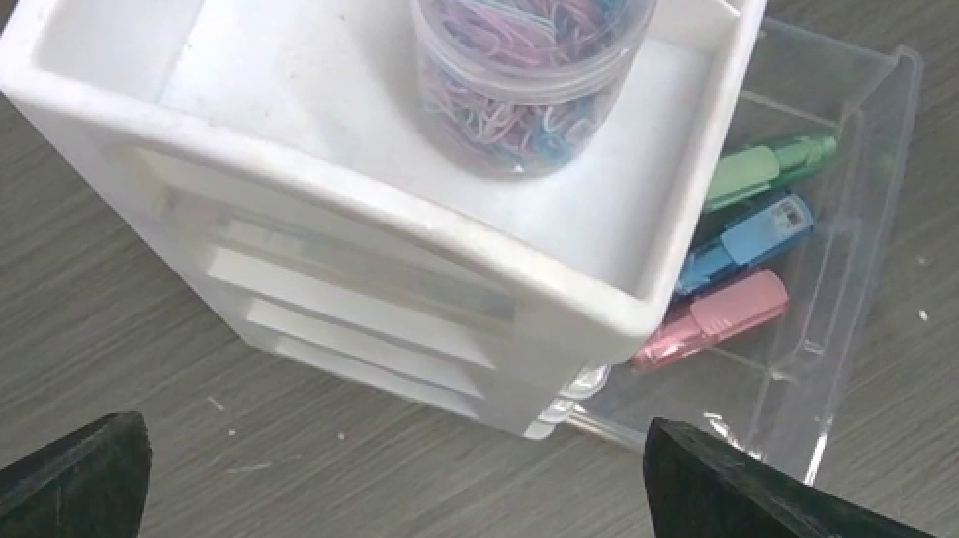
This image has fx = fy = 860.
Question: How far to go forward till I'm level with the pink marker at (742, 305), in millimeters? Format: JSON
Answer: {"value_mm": 196}

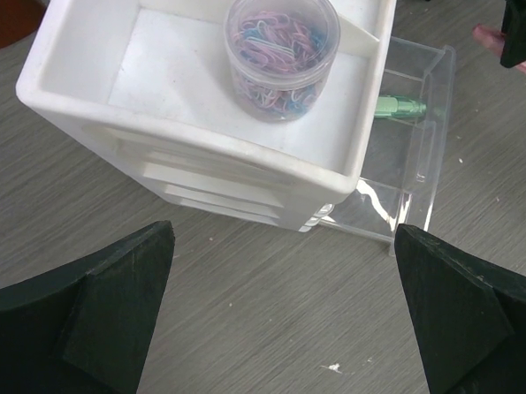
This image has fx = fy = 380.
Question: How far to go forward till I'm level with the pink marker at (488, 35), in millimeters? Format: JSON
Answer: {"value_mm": 274}

